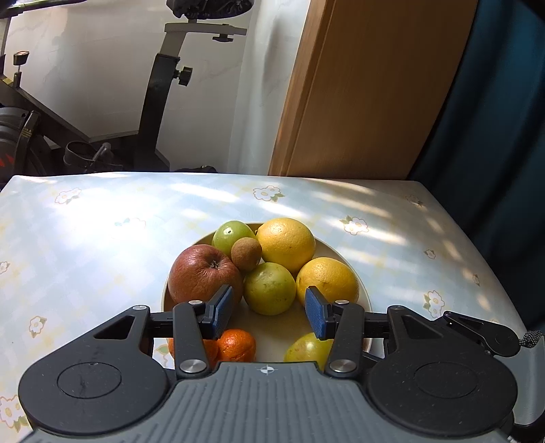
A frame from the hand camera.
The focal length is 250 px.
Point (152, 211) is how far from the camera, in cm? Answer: Approximately 29.9 centimeters.
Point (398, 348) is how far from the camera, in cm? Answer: Approximately 6.3 centimeters.
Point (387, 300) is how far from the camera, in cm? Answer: Approximately 27.1 centimeters.
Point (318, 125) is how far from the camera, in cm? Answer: Approximately 38.7 centimeters.
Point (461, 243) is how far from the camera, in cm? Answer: Approximately 38.7 centimeters.
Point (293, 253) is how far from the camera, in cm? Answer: Approximately 23.4 centimeters.
